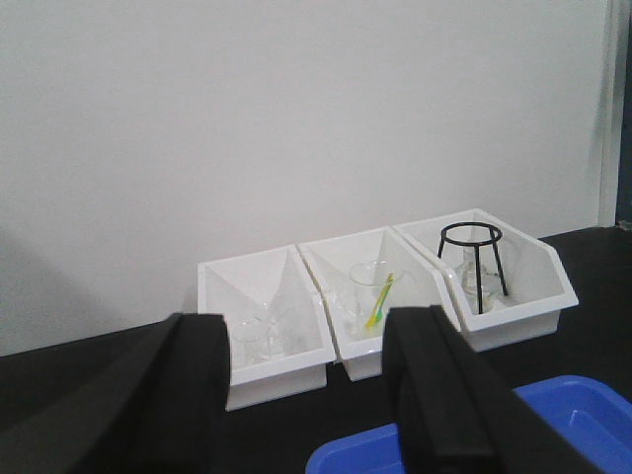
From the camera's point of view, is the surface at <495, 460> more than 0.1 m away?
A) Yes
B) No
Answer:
B
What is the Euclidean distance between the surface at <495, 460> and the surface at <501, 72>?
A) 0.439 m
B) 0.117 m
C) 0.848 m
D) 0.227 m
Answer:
C
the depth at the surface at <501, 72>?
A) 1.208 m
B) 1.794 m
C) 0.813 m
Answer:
C
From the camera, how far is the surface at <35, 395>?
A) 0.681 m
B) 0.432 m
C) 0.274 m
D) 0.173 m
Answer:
A
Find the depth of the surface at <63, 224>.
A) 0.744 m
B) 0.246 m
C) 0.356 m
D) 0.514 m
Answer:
A
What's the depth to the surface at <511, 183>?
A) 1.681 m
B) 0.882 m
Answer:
B
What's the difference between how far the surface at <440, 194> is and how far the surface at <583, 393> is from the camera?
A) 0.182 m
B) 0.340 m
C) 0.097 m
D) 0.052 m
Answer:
B
